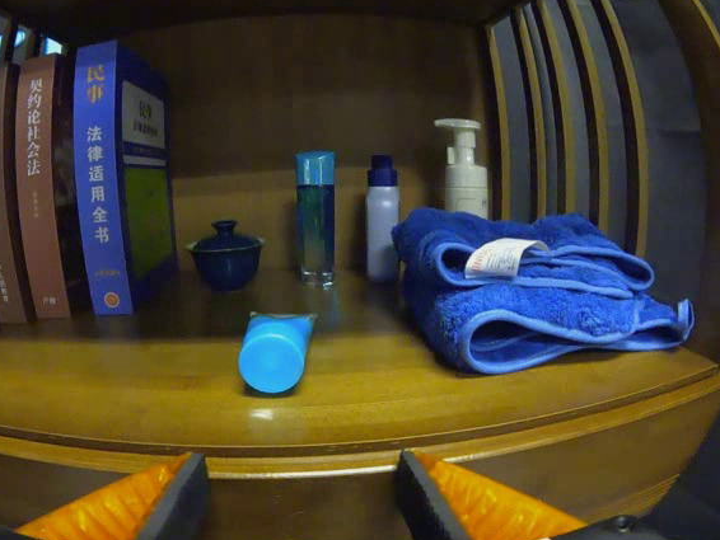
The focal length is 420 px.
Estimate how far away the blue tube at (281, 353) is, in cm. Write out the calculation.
True span ≈ 3.0 cm
Edge pixels: (241, 345), (306, 358)
Span in the image = √((306 - 241)² + (358 - 345)²) = 66 px
Depth = focal length · true span / span in the image = 420 · 3.0 / 66 = 19.1 cm
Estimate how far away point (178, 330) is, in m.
0.284
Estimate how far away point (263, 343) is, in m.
0.188
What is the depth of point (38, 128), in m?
0.268
